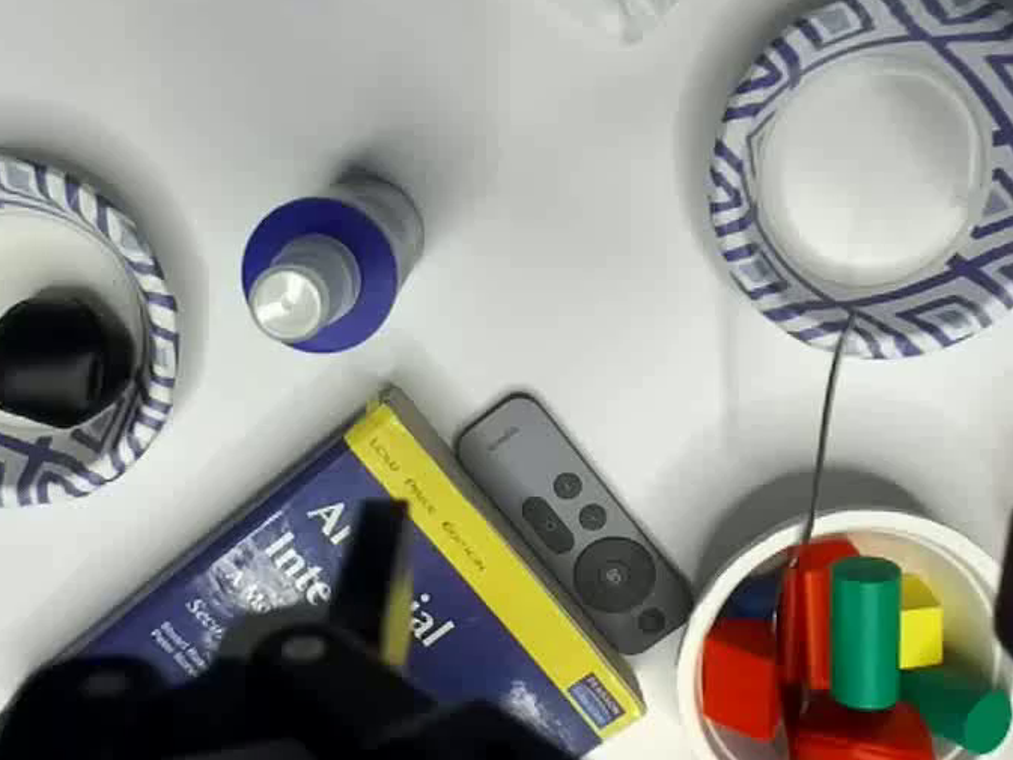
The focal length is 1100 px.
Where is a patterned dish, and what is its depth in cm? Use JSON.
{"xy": [917, 33], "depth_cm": 45.2}
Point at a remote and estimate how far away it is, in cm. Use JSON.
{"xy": [523, 462], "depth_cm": 51.4}
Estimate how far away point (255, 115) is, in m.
0.479
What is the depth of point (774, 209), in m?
0.484
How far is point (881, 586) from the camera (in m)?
0.463
